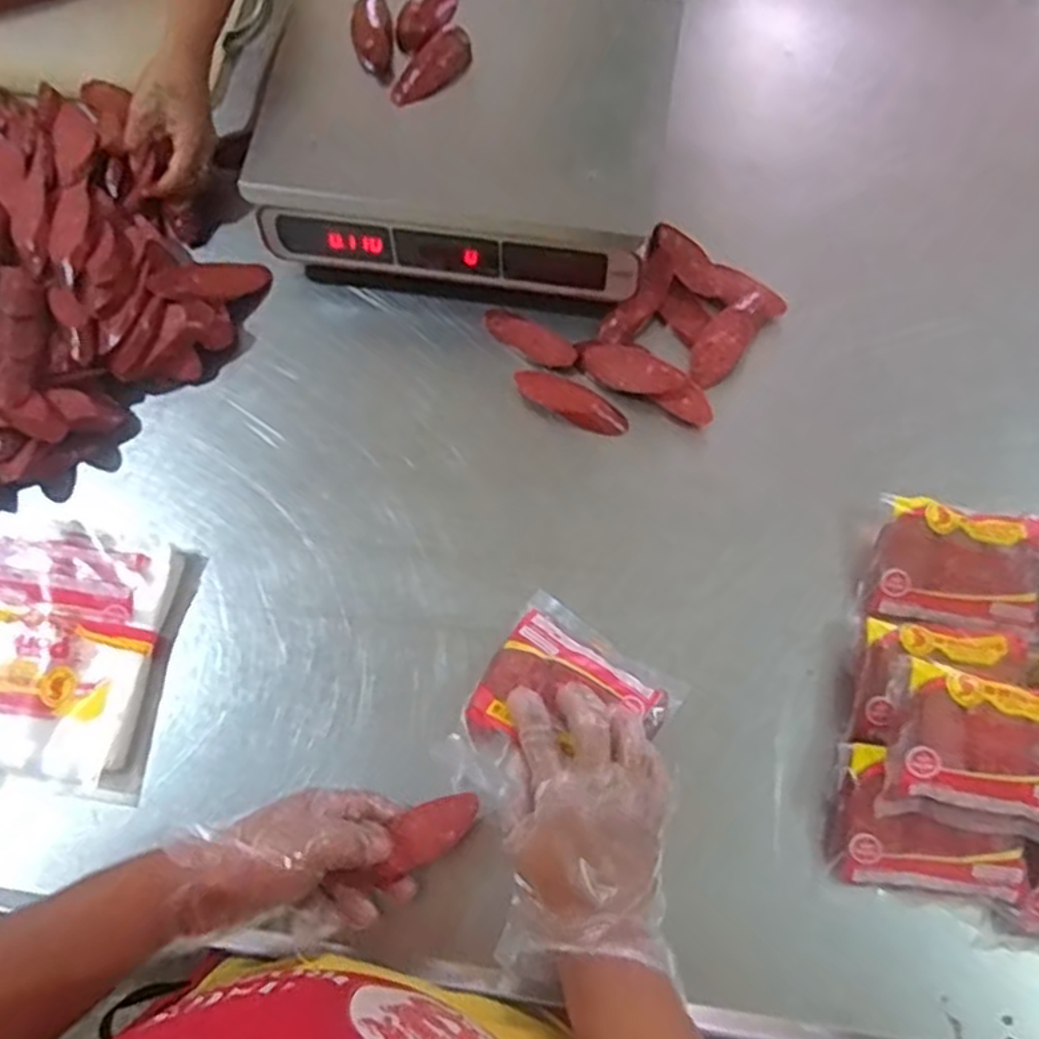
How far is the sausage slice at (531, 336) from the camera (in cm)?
77.2
